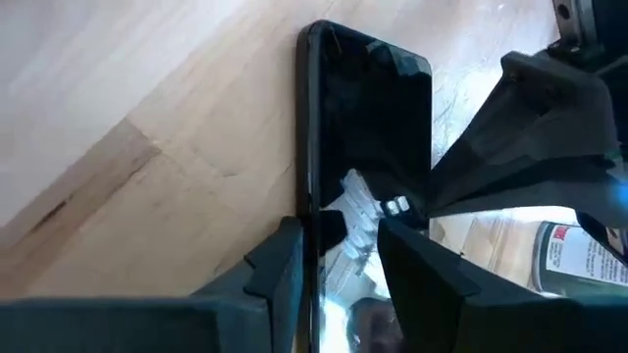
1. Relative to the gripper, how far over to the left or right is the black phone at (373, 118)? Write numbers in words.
Ten millimetres to the right.
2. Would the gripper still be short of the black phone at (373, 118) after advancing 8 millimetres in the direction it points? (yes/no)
Yes.
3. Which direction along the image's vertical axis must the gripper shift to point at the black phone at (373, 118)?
Up.
